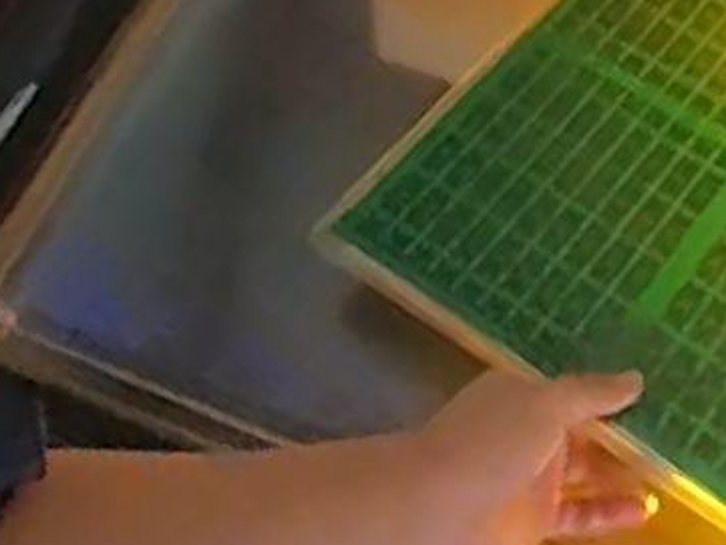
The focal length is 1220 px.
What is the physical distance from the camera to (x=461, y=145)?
0.66 m

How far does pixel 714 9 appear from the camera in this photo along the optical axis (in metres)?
0.72

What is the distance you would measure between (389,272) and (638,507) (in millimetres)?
165

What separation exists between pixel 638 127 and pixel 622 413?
7.04 inches

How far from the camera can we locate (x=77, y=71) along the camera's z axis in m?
0.76

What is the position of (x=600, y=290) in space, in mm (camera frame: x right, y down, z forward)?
(122, 9, 617)

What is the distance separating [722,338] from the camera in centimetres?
60.4

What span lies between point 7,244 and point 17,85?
0.342 feet

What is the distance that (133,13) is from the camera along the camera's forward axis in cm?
76.4

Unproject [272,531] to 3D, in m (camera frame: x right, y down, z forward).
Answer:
(-0.036, 0.106, 0.521)

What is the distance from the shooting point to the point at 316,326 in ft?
2.39

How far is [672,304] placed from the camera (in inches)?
24.18

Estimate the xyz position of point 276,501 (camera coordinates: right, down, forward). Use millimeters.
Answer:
(-35, 94, 524)

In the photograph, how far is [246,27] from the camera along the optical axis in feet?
3.01

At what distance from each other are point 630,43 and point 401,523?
33.1cm

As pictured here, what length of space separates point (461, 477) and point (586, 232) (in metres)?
0.17

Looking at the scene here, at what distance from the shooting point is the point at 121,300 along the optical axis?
990mm
